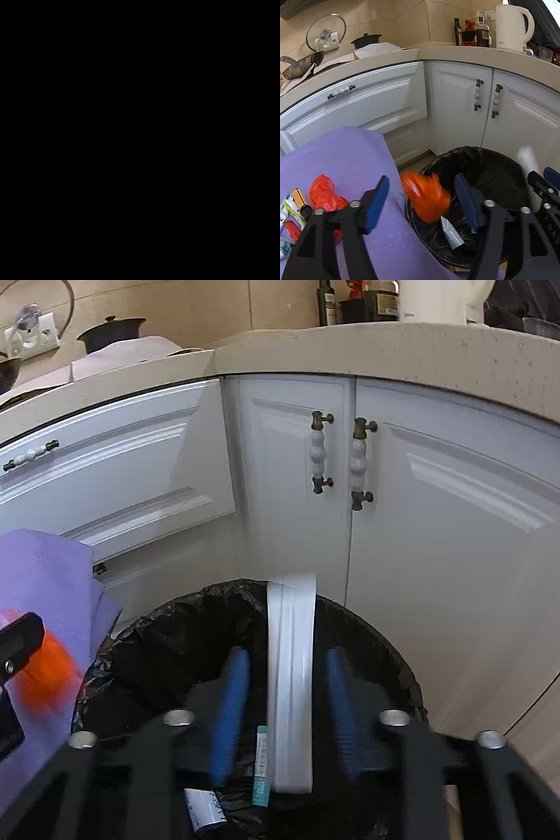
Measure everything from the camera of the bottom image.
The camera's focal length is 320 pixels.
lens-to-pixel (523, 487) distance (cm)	21.7
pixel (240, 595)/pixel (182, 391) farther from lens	pixel (182, 391)
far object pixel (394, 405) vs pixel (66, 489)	pixel (66, 489)
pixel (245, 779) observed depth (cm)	26.9
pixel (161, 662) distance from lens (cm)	30.5
